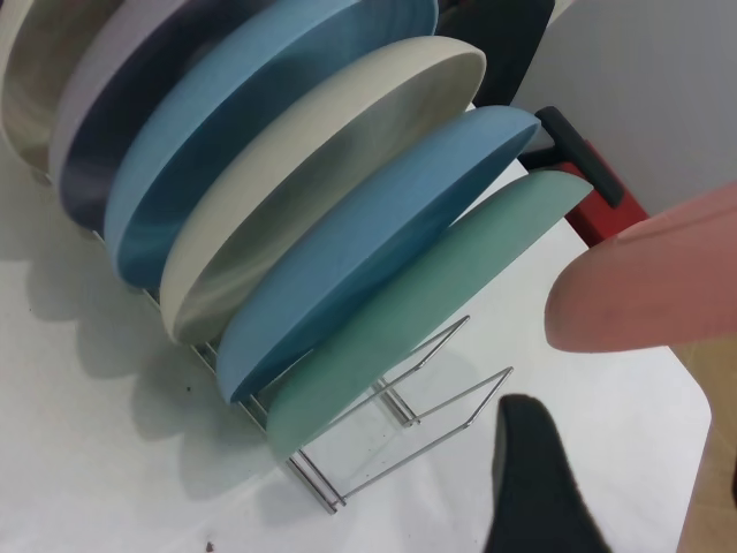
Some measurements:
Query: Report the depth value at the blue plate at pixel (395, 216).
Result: about 26.5 cm
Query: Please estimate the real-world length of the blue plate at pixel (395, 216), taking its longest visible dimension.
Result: about 17.8 cm
